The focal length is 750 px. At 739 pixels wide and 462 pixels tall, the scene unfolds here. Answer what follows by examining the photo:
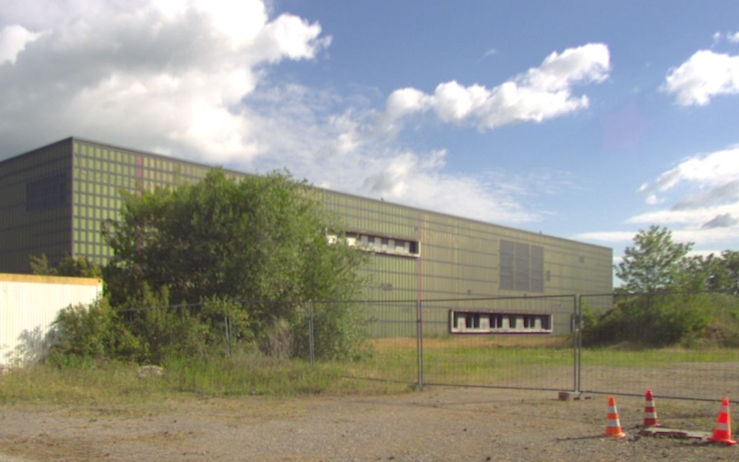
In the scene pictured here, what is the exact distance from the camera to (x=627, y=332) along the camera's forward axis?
51.7 meters

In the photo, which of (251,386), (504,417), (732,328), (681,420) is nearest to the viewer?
(681,420)

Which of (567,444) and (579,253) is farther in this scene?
(579,253)

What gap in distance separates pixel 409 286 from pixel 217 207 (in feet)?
110

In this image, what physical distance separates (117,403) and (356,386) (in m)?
5.15

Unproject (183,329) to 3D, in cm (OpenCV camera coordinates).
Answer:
(-546, 277, 2135)

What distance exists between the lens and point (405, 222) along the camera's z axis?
186 feet

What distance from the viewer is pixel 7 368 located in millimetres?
16939

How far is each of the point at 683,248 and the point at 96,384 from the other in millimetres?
44729

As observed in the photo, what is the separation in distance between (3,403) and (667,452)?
11.1 metres

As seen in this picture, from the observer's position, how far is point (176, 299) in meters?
23.8

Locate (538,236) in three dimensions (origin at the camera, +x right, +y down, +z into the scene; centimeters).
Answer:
(1597, 68, 7342)

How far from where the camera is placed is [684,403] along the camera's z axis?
1328 centimetres

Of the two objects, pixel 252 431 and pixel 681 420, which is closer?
pixel 252 431

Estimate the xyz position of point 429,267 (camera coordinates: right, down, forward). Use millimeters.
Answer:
(4565, 2794, 58685)

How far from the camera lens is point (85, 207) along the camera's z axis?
1414 inches

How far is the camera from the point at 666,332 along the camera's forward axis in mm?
49396

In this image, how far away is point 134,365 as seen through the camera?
19.0m

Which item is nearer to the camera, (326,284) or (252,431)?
(252,431)

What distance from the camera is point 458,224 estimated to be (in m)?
62.4

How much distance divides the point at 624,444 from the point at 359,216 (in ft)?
144

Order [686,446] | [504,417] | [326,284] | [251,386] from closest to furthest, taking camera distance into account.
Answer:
[686,446] → [504,417] → [251,386] → [326,284]

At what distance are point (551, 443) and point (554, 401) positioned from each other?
488 centimetres
